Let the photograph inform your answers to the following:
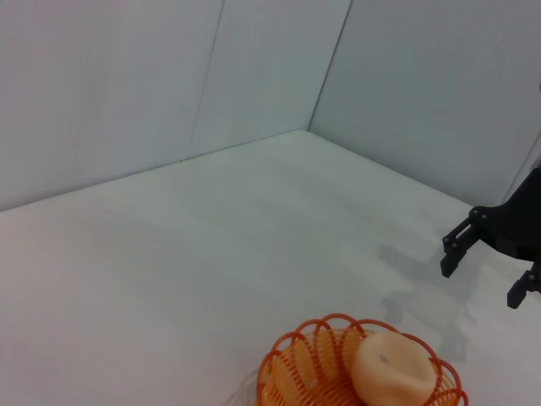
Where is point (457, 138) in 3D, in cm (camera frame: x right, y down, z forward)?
(36.4, -12.7, 98.1)

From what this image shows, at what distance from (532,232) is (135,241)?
0.39m

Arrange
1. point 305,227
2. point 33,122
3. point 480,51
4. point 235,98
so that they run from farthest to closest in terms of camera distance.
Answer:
point 480,51
point 235,98
point 305,227
point 33,122

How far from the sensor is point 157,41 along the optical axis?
23.56 inches

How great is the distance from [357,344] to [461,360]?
0.16 m

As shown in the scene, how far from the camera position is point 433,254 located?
28.37 inches

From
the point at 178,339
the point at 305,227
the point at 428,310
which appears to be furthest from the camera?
the point at 305,227

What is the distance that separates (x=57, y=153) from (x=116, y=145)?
83 millimetres

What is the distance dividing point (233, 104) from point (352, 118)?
355mm

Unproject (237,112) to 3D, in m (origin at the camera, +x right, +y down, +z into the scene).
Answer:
(-0.044, -0.150, 0.829)

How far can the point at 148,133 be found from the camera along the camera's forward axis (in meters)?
0.66

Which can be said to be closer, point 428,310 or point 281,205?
point 428,310

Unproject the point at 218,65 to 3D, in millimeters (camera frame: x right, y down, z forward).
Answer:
(-65, -196, 723)

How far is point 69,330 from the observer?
1.310ft

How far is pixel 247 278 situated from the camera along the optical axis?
53.2 cm

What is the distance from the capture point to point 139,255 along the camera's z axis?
51.2 centimetres

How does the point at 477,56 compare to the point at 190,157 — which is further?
the point at 477,56

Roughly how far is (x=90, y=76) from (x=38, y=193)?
13.5 centimetres

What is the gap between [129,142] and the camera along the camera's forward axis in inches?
25.08

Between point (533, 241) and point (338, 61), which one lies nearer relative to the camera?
point (533, 241)

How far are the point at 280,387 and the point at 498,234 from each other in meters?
0.27

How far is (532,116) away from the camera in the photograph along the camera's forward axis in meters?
0.91

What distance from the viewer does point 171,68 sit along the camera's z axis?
0.64 meters
